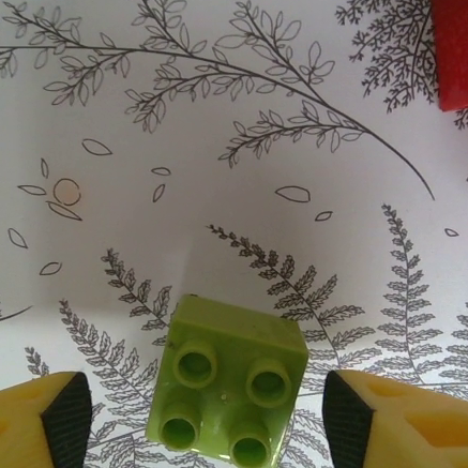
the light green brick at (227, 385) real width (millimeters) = 31
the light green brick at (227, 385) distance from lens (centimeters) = 9.2
